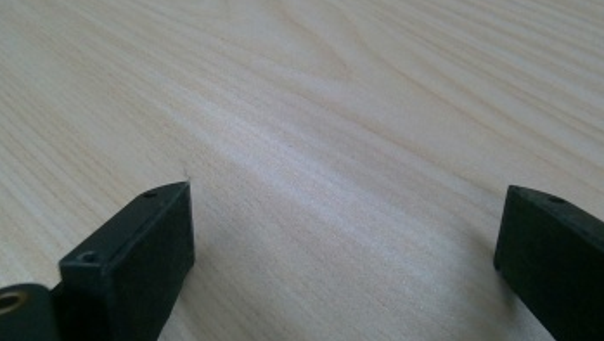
(1) So how far away from us is the spot at pixel x=141, y=71 in this picture?
Solution: 0.137 m
(2) The spot at pixel x=542, y=139 or the spot at pixel x=139, y=263, farther from camera?
Solution: the spot at pixel x=542, y=139
(3) Of the spot at pixel x=180, y=30 and the spot at pixel x=21, y=274, is the latter farther from the camera? Return a boolean.
Solution: false
